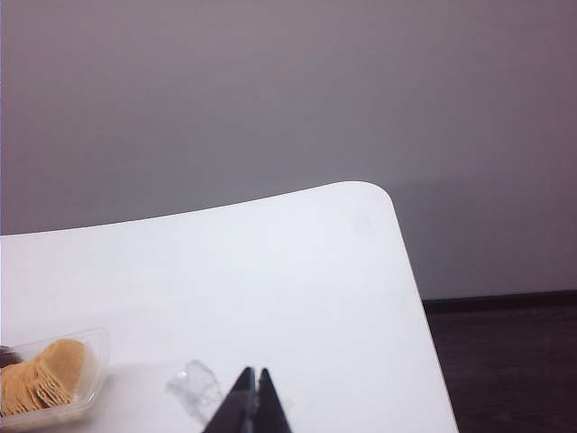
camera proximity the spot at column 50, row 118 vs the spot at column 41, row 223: spot at column 50, row 118
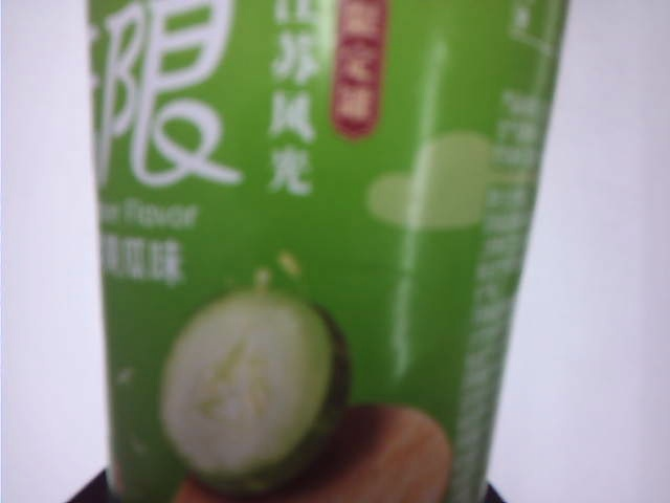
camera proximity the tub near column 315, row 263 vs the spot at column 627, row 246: tub near column 315, row 263
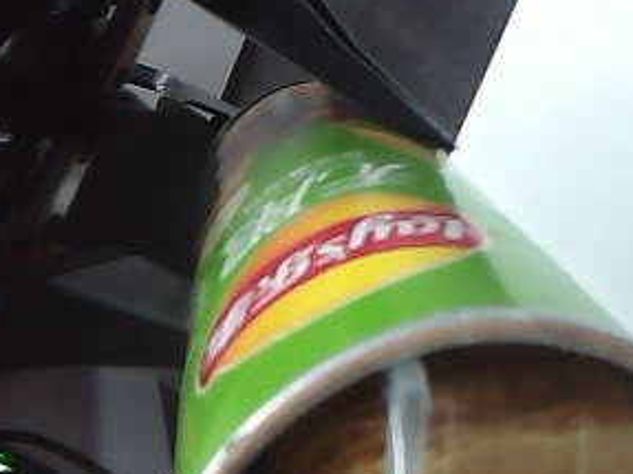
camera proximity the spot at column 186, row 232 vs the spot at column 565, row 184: spot at column 186, row 232
